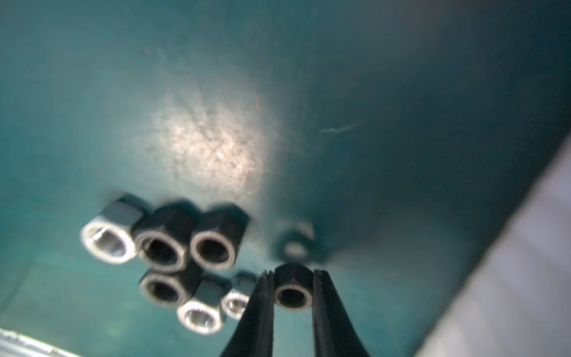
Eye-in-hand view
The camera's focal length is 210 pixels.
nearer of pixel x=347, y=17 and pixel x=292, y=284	Pixel x=347, y=17
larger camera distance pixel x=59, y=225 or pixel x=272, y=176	Pixel x=59, y=225
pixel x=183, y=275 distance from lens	10.1 cm
